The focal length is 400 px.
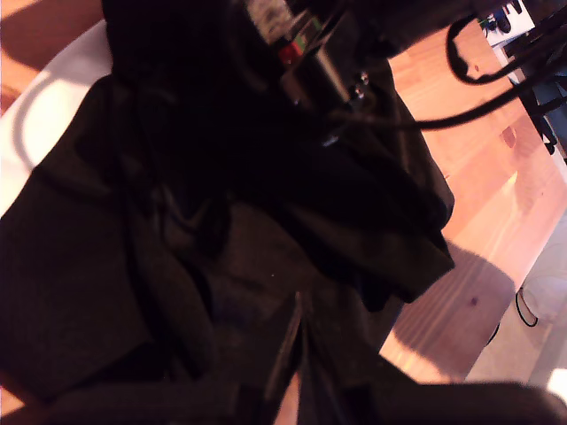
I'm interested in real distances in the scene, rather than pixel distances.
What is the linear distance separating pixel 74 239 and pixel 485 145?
41.2cm

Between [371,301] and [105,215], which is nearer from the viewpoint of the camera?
[105,215]

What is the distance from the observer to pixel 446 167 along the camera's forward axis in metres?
0.385

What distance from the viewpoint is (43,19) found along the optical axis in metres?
0.216

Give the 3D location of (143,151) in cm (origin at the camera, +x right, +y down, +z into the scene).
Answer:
(-7.9, -3.7, 21.3)

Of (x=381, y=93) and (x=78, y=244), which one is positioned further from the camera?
(x=381, y=93)

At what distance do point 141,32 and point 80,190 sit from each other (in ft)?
0.345

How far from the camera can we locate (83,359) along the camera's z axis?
0.172m

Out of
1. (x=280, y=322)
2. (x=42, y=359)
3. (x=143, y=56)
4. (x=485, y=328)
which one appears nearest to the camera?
(x=280, y=322)

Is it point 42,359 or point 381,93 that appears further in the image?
point 381,93

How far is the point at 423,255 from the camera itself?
288mm

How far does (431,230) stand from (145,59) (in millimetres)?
226

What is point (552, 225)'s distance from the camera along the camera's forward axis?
474 millimetres

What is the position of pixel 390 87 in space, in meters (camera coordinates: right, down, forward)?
(0.086, -0.119, 0.357)

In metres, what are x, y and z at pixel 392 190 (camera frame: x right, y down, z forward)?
(0.072, -0.022, 0.295)

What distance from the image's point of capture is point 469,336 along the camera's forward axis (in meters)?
0.331

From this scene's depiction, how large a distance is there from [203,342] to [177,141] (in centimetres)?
11.1

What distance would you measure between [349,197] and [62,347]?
0.608ft

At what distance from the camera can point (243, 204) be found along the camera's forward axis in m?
0.240

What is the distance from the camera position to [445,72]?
0.448m

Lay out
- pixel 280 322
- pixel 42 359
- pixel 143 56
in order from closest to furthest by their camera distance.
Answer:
pixel 280 322 → pixel 42 359 → pixel 143 56

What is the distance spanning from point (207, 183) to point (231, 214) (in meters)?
0.022

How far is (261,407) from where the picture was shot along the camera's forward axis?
0.070 meters
